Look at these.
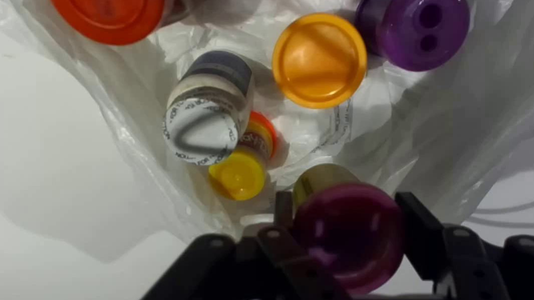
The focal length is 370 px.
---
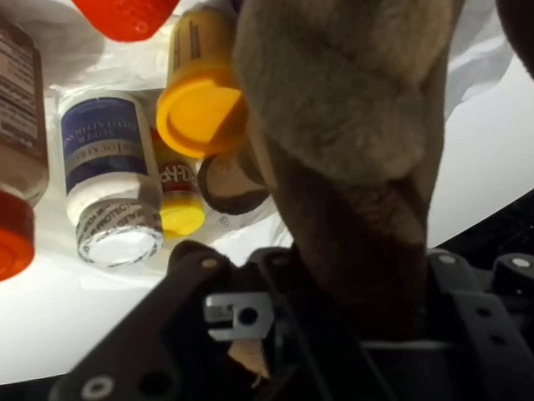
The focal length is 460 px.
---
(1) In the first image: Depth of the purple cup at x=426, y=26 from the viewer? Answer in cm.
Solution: around 18.4 cm
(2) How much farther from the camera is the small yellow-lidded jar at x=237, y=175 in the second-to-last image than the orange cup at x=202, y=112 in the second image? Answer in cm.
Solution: 3.9 cm
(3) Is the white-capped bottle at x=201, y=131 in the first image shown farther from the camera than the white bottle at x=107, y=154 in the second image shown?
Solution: no
